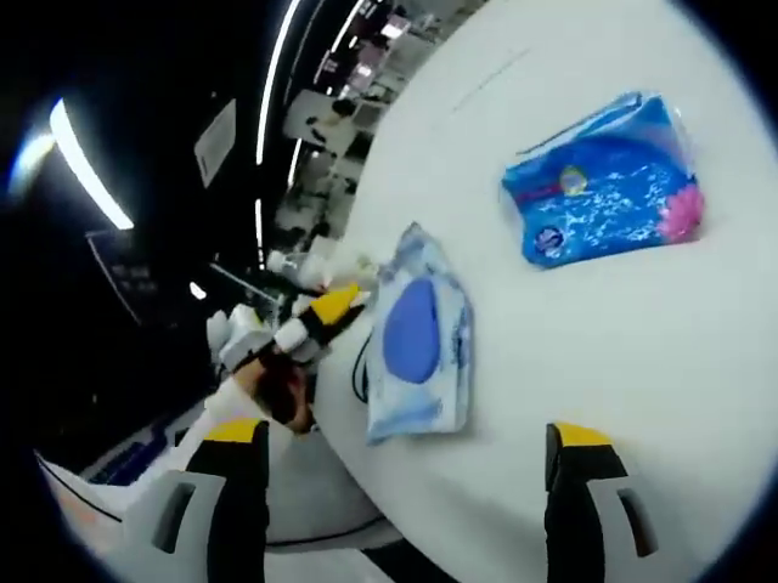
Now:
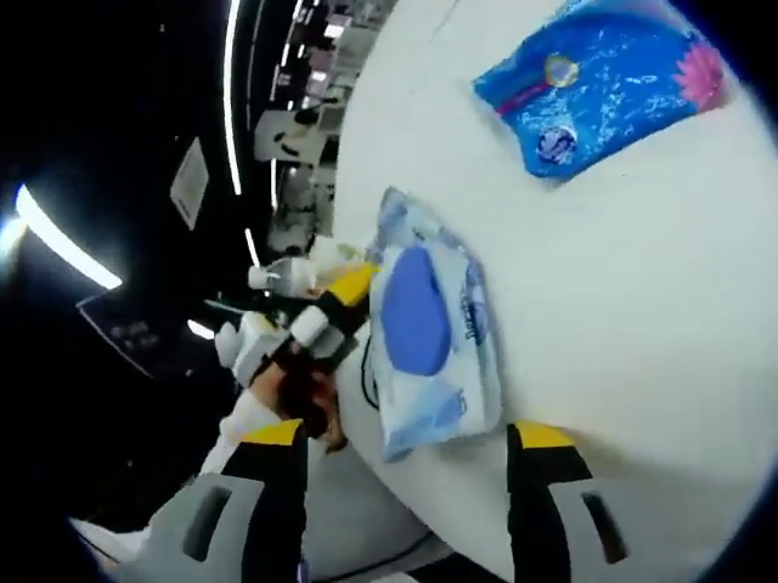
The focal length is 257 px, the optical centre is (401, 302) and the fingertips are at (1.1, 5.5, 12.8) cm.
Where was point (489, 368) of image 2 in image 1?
[463, 387]
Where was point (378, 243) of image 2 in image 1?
[394, 264]
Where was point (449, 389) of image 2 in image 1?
[430, 396]
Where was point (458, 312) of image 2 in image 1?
[449, 341]
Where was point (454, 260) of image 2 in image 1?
[453, 299]
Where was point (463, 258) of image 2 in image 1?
[461, 300]
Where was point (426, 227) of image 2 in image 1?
[437, 266]
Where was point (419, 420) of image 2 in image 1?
[401, 415]
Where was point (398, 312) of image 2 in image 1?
[399, 326]
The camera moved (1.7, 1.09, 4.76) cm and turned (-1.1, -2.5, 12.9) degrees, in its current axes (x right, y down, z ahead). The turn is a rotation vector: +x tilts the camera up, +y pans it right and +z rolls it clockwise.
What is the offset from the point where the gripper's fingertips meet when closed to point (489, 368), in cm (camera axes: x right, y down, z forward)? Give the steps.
Same point in image 1: (463, 387)
Lens distortion: small
Without the rotation = (463, 387) rotated by (1.1, 2.5, -12.9) degrees = (492, 365)
Disparity in x = 492 - 489 = 3 px, too small to triangulate
Estimated depth ≈ 12.1 cm
Right of the camera ≈ 4.4 cm
Down from the camera ≈ 3.3 cm
From the fingertips = (right, down, depth) - fingertips = (4.4, 3.3, 12.1) - (1.1, 5.5, 12.8) = (3.3, -2.2, -0.7) cm
If I closed now, would that point be between the fingertips? no
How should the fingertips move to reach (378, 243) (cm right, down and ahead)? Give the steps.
Same point in image 1: (394, 264)
Lens distortion: small
Without the rotation = (394, 264) rotated by (1.1, 2.5, -12.9) degrees = (396, 260)
Disparity in x = 396 - 378 = 18 px
Pixels from centre = 396 - 401 = -5 px
Depth = (focal length * move right - pixels from centre * move ahead) / disparity = (257 * 1.7 - (-5) * 4.76) / 18 = (436.9 - (-23.8)) / 18 = 460.7 / 18 = 25.6 cm
Right of the camera = (x - centre x) * depth / focal length = (378 - 401) * 25.6 / 257 = -2.3 cm
Down from the camera = (y - centre y) * depth / focal length = (243 - 302) * 25.6 / 257 = -5.9 cm
From the fingertips = (right, down, depth) - fingertips = (-2.3, -5.9, 25.6) - (1.1, 5.5, 12.8) = (-3.4, -11.4, 12.8) cm
If I closed now, would that point be between the fingertips? no
